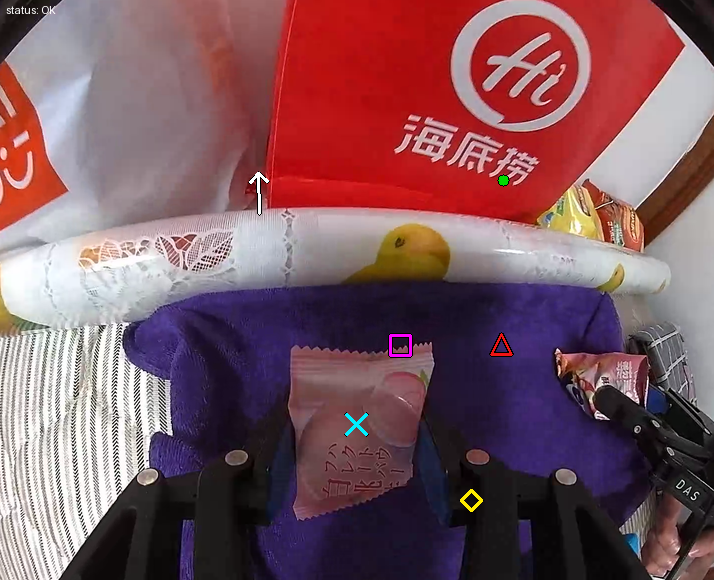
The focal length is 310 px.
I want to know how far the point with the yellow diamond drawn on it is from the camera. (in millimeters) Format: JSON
{"result_mm": 59}
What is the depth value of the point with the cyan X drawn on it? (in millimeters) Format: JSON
{"result_mm": 95}
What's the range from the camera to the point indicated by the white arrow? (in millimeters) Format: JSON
{"result_mm": 200}
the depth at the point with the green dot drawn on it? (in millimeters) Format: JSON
{"result_mm": 179}
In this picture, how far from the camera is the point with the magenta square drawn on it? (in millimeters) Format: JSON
{"result_mm": 171}
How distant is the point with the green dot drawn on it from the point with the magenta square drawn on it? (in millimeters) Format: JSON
{"result_mm": 129}
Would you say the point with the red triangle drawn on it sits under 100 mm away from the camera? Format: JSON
{"result": false}
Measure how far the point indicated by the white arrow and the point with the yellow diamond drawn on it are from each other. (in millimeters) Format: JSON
{"result_mm": 220}
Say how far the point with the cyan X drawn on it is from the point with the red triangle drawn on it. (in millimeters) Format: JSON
{"result_mm": 143}
